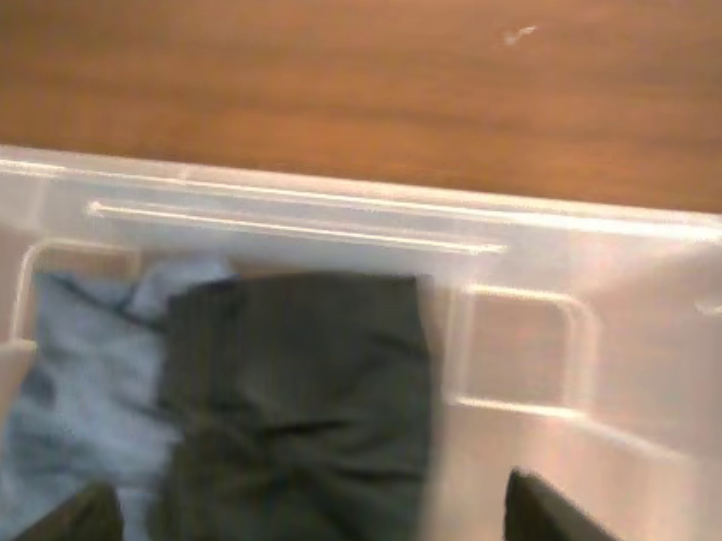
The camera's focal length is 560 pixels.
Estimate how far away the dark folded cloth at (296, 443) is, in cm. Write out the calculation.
Actual span ≈ 14.5 cm
Edge pixels: (176, 443), (434, 443)
Span in the image = 434 - 176 = 258 px
Depth = focal length * actual span / span in the image = 560 * 14.5 / 258 = 31.5 cm
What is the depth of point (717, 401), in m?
0.224
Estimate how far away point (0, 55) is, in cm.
38.8
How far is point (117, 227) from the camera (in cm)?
30.2
